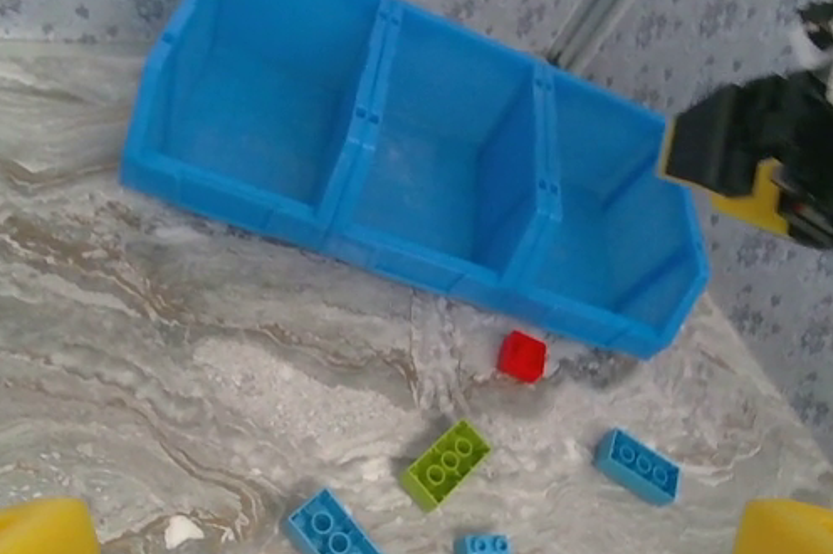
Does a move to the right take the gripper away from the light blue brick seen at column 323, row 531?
yep
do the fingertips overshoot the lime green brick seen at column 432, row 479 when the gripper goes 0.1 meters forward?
nope
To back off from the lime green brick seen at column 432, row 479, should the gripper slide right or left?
left
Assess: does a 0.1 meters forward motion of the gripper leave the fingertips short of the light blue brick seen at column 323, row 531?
yep
